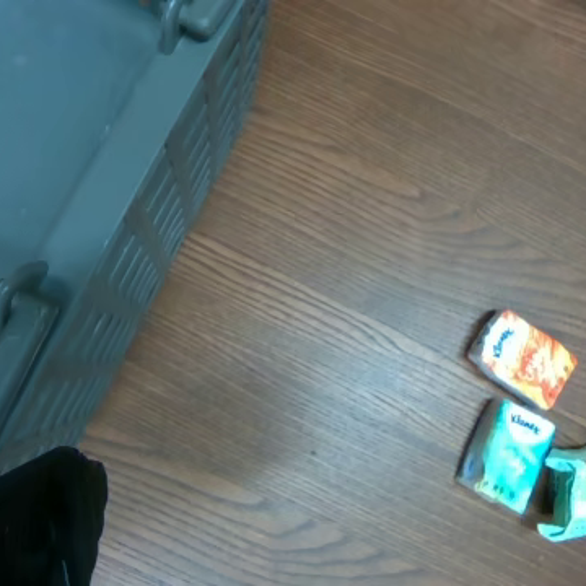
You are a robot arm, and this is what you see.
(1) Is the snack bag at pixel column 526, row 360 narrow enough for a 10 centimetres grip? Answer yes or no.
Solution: Yes
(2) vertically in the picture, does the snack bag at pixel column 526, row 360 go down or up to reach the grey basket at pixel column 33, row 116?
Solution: Up
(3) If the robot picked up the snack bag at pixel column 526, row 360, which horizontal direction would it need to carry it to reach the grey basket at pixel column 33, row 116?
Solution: Left
